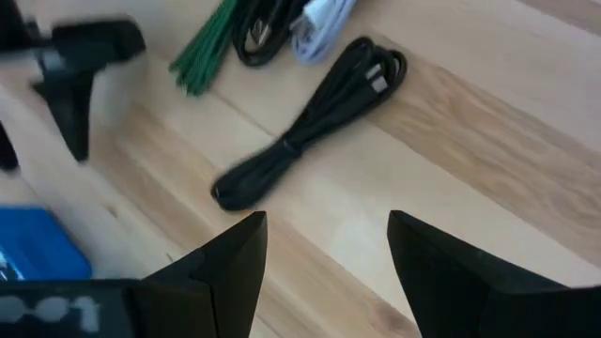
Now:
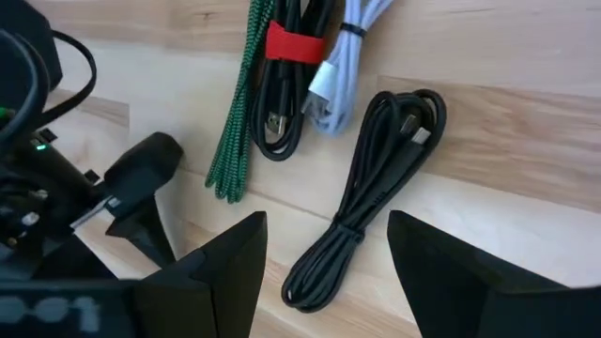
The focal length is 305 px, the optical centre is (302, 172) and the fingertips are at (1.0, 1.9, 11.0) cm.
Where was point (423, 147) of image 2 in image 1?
[378, 96]
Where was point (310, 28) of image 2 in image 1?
out of view
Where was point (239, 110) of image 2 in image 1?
[231, 5]
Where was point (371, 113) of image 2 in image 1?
[348, 51]
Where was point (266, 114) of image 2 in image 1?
[254, 19]
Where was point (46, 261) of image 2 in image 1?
out of view
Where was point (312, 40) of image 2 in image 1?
out of view
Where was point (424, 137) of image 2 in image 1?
[382, 88]
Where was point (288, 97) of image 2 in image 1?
[281, 10]
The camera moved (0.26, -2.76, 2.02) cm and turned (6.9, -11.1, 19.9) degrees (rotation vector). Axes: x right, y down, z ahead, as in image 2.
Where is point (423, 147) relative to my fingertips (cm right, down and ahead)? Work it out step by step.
Match in image 1: (378, 96)
Lens distortion: small
With the camera's turn undone = (378, 96) rotated by (-6.9, 11.1, -19.9) degrees = (414, 98)
Disparity in y = 98 - 147 = -49 px
Pixels from centre = 98 - 172 = -74 px
Depth = (focal length * move down - pixels from centre * move ahead) / disparity = (305 * (-2.76) - (-74) * 2.02) / (-49) = (-841.8 - (-149.48)) / (-49) = -692.32 / (-49) = 14.1 cm
Right of the camera = (x - centre x) * depth / focal length = (423 - 302) * 14.1 / 305 = 5.6 cm
Down from the camera = (y - centre y) * depth / focal length = (147 - 172) * 14.1 / 305 = -1.2 cm
From the fingertips = (right, down, depth) - fingertips = (5.6, -1.2, 14.1) - (1.0, 1.9, 11.0) = (4.6, -3.1, 3.1) cm
Would the fingertips close on that exact spot? no
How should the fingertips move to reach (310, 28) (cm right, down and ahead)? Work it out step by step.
Match in image 1: out of view, so can't triangulate
Estimated depth ≈ 16.0 cm
Right of the camera = (x - centre x) * depth / focal length = (310 - 302) * 16.0 / 305 = 0.4 cm
Down from the camera = (y - centre y) * depth / focal length = (28 - 172) * 16.0 / 305 = -7.6 cm
From the fingertips = (right, down, depth) - fingertips = (0.4, -7.6, 16.0) - (1.0, 1.9, 11.0) = (-0.6, -9.5, 5.0) cm
Would the fingertips close on that exact spot? no
